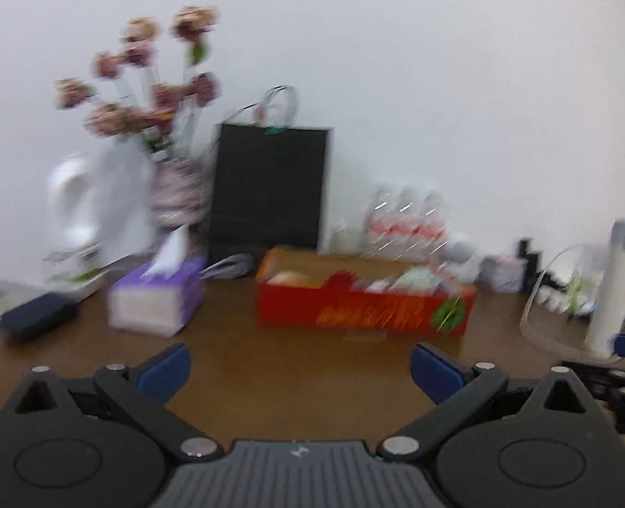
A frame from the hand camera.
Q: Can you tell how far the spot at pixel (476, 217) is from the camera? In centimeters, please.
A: 82.7
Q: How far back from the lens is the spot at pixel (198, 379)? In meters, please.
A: 0.335
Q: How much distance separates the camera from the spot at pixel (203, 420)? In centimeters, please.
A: 27.3
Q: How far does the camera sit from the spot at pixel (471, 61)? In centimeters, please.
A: 74.3
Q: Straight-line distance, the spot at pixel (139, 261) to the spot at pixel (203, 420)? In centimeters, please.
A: 55.7
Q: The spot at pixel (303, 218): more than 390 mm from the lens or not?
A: yes
